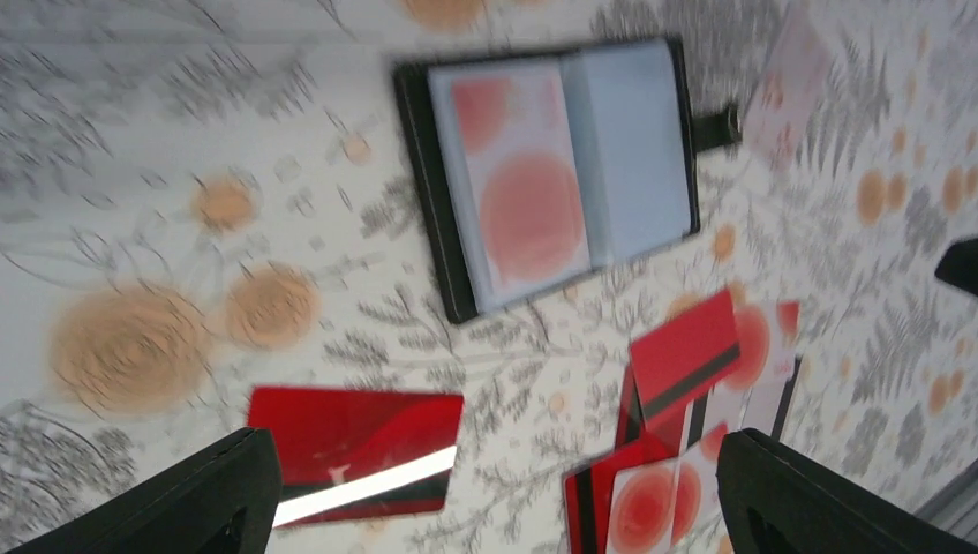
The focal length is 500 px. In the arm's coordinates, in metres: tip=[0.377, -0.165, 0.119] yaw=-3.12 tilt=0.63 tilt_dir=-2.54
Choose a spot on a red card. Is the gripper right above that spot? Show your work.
Red card: pixel (351, 433)
Spot straight below the gripper: (351, 341)
Gap right in the image ≈ -0.002 m
Gap up in the image ≈ -0.036 m
Image right, in the arm's axes = (cos(yaw), sin(yaw)) = (cos(-3.12), sin(-3.12)) = (-1.000, -0.022)
Image up, in the arm's axes = (-sin(yaw), cos(yaw)) = (0.022, -1.000)
Move = gap right × image right + gap up × image up = -0.002 × (-1.000, -0.022) + (-0.036) × (0.022, -1.000) = (0.001, 0.036) m
Target = tip + move = (0.377, -0.165) + (0.001, 0.036) = (0.378, -0.129) m
Distance to move = √(0.001² + 0.036²) = 0.036 m
Lined up (within 0.02 m)? 0.036 ≥ 0.02, so no
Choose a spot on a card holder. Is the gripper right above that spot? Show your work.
Card holder: pixel (555, 137)
Spot straight below the gripper: (351, 341)
Gap right in the image ≈ 0.087 m
Gap up in the image ≈ 0.080 m
Image right, in the arm's axes = (cos(yaw), sin(yaw)) = (cos(-3.12), sin(-3.12)) = (-1.000, -0.022)
Image up, in the arm's axes = (-sin(yaw), cos(yaw)) = (0.022, -1.000)
Move = gap right × image right + gap up × image up = 0.087 × (-1.000, -0.022) + 0.080 × (0.022, -1.000) = (-0.085, -0.082) m
Target = tip + move = (0.377, -0.165) + (-0.085, -0.082) = (0.292, -0.247) m
Distance to move = √((-0.085)² + (-0.082)²) = 0.118 m
Lined up (within 0.02 m)? 0.118 ≥ 0.02, so no
